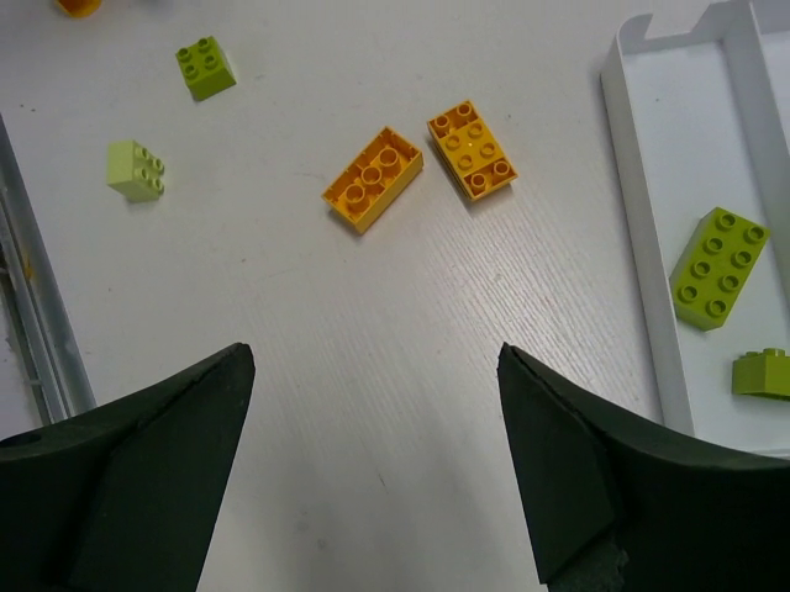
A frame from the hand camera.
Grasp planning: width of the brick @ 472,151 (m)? The brick @ 472,151 is approximately 0.034 m in width.
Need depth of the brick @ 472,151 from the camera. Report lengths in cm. In camera coordinates, the brick @ 472,151 has a depth of 30.6 cm.
